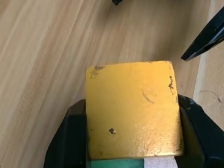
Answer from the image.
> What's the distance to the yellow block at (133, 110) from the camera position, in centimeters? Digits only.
10.6
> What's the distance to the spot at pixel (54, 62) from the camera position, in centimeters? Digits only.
24.8
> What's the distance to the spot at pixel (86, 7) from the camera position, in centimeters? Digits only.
27.4
